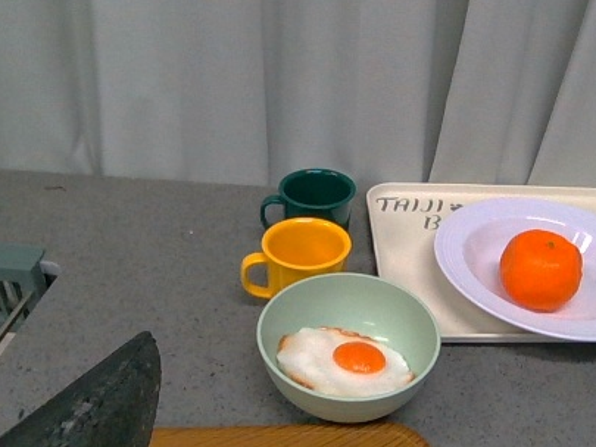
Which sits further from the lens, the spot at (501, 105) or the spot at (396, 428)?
the spot at (501, 105)
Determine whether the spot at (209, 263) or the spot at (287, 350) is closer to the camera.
the spot at (287, 350)
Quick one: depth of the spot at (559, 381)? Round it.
approx. 46 centimetres
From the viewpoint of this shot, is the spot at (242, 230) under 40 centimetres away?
no
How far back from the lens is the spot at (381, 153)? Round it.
approx. 70 centimetres
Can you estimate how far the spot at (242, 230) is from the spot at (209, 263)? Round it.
approx. 7 centimetres
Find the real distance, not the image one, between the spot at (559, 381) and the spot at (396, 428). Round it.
approx. 16 centimetres
